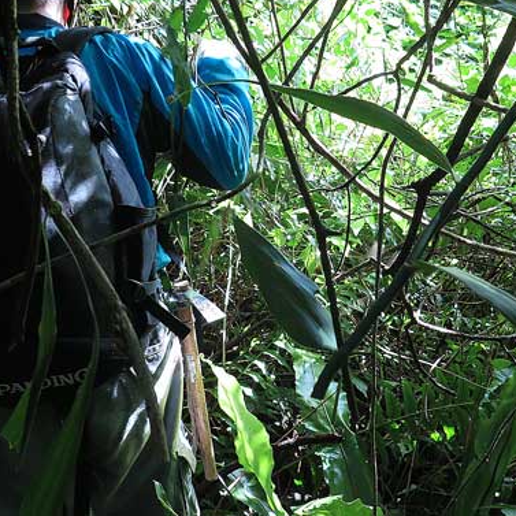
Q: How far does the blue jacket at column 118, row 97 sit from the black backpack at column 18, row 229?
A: 1.1ft
